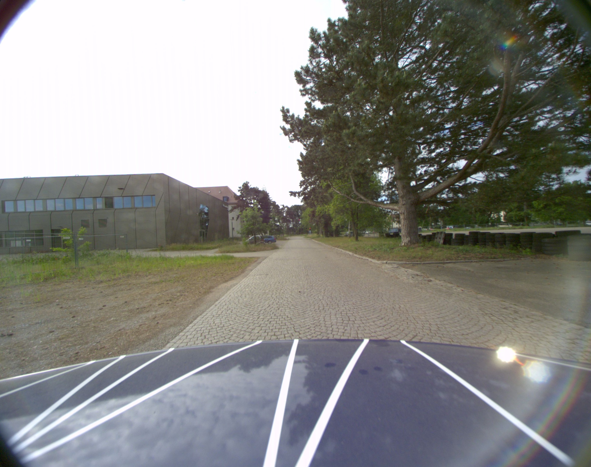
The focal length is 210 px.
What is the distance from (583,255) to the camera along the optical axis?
25.9ft

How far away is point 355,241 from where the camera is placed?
2408 centimetres

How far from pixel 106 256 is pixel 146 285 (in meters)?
11.0

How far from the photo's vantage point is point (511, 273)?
7.12 metres

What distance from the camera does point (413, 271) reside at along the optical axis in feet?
26.0

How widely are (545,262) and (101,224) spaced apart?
40978 mm

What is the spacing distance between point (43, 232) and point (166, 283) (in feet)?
135

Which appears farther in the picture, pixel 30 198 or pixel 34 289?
pixel 30 198

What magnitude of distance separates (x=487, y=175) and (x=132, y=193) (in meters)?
34.9

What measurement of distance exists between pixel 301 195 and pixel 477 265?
32.7 metres

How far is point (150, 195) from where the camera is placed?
27501mm

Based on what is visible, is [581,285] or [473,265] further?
[473,265]

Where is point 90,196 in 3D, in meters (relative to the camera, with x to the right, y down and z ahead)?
(-27.08, -5.14, 27.29)

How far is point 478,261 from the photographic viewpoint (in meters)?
8.93

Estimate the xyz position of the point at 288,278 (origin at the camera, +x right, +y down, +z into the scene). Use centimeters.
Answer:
(-30, 162, 784)

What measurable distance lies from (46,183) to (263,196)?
43.3m

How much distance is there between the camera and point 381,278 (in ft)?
24.3

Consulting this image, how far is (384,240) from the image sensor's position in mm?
23973

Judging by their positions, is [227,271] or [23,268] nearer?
[227,271]

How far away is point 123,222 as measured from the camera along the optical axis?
1078 inches

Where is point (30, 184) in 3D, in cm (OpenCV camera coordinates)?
(-3508, -673, 2732)

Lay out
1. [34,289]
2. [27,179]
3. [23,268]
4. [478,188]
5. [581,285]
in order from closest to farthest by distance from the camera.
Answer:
[581,285] < [34,289] < [478,188] < [23,268] < [27,179]

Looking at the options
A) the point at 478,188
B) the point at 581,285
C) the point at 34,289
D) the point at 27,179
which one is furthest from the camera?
the point at 27,179
